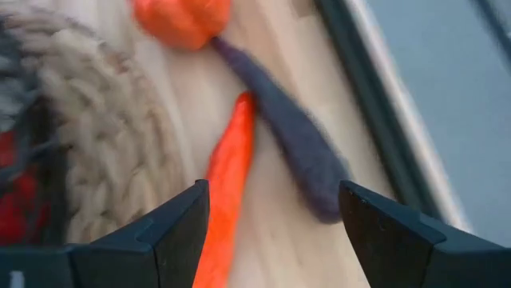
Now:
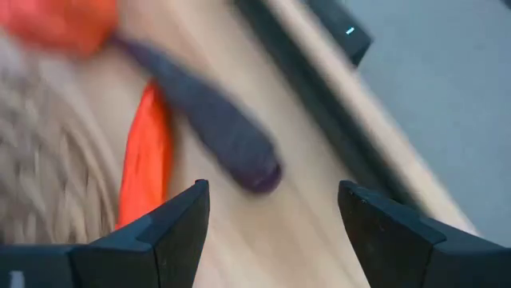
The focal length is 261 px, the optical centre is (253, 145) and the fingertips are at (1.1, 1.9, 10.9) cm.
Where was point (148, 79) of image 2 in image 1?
[243, 90]
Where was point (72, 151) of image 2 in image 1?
[155, 133]
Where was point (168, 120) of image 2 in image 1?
[255, 129]
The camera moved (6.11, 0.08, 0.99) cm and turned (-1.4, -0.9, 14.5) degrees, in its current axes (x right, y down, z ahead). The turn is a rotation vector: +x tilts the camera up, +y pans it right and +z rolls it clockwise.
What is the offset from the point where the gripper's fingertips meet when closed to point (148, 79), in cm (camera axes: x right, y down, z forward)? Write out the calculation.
Match in image 1: (243, 90)
Lens distortion: small
Without the rotation = (243, 90) rotated by (1.4, 0.9, -14.5) degrees = (233, 87)
Shift in x = 233 − 148 = 85 px
Pixels from centre = 233 − 253 = -20 px
Depth = (focal length × move right − pixels from centre × move ahead) ÷ shift = (261 × 6.11 − (-20) × 0.99) ÷ 85 = (1594.71 − (-19.8)) ÷ 85 = 1614.51 ÷ 85 = 19.0 cm
Right of the camera = (x − centre x) × depth ÷ focal length = (148 − 253) × 19.0 ÷ 261 = -7.6 cm
Down from the camera = (y − centre y) × depth ÷ focal length = (79 − 145) × 19.0 ÷ 261 = -4.8 cm
From the fingertips = (right, down, depth) − fingertips = (-7.6, -4.8, 19.0) − (1.1, 1.9, 10.9) = (-8.7, -6.7, 8.1) cm
Is that point where the fingertips would close? no
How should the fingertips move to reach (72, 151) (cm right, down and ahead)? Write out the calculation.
Match in image 1: (155, 133)
Lens distortion: small
Without the rotation = (155, 133) rotated by (1.4, 0.9, -14.5) degrees = (159, 151)
Shift in x = 159 − 72 = 87 px
Pixels from centre = 159 − 253 = -94 px
Depth = (focal length × move right − pixels from centre × move ahead) ÷ shift = (261 × 6.11 − (-94) × 0.99) ÷ 87 = (1594.71 − (-93.06)) ÷ 87 = 1687.77 ÷ 87 = 19.4 cm
Right of the camera ≈ -13.7 cm
Down from the camera ≈ 0.4 cm
From the fingertips = (right, down, depth) − fingertips = (-13.7, 0.4, 19.4) − (1.1, 1.9, 10.9) = (-14.8, -1.5, 8.5) cm
Is that point where the fingertips would close? no
